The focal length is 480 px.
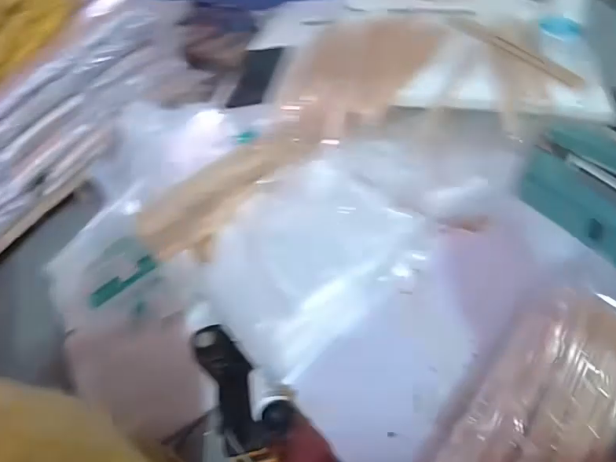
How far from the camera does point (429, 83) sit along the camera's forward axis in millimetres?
605

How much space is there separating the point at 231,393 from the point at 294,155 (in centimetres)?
38.1

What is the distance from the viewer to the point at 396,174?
1.973ft

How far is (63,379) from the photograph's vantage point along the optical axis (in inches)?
43.61

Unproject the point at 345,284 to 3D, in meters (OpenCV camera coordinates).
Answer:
(0.044, 0.063, 0.562)

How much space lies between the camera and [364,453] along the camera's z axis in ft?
1.409

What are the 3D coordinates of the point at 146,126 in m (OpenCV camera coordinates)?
(-0.525, -0.349, 1.478)

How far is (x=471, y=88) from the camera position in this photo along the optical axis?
1.941ft

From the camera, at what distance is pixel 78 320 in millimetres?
1128

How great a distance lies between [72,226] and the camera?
1.433 metres

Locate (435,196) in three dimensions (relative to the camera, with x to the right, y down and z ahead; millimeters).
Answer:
(157, -45, 585)

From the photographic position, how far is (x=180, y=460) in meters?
0.898

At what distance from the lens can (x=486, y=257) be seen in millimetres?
555
